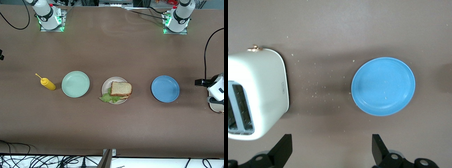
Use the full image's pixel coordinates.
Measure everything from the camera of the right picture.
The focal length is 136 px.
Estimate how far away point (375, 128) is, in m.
0.512
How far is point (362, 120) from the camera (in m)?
0.503
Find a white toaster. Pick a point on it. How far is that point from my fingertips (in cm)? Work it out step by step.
Where the fingertips would meet: pixel (332, 136), depth ≈ 16.4 cm
White toaster: pixel (259, 91), depth ≈ 32.8 cm
Forward = object depth − fingertip depth = 32.8 − 16.4 = 16.4 cm
Right of the fingertips ≈ -18.7 cm
Down from the fingertips ≈ -4.8 cm
Distance = √(forward² + right² + down²) = √(16.4² + (-18.7)² + (-4.8)²) = 25.3 cm
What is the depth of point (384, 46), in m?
0.408
